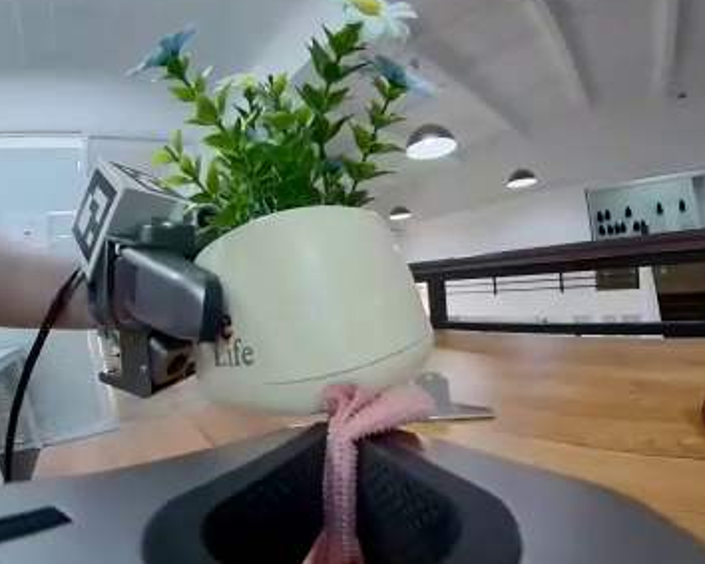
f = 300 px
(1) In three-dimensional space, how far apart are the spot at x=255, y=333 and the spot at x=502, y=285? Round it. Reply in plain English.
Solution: The estimated distance from the spot at x=502, y=285 to the spot at x=255, y=333 is 614 centimetres.
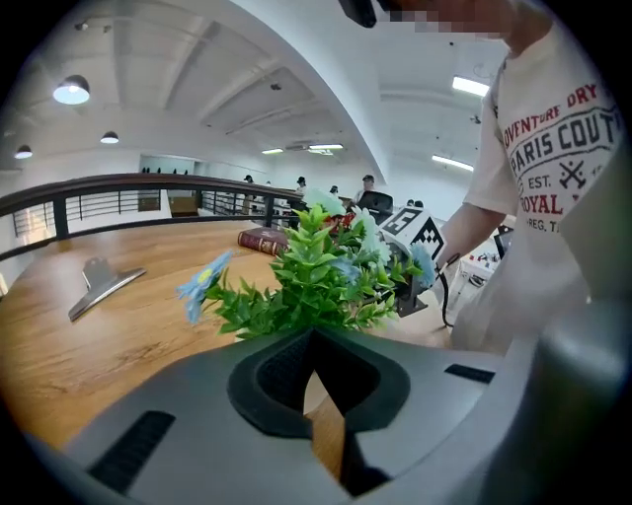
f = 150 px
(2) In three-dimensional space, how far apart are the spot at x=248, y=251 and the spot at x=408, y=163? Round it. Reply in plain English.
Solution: The estimated distance from the spot at x=408, y=163 to the spot at x=248, y=251 is 523 centimetres.
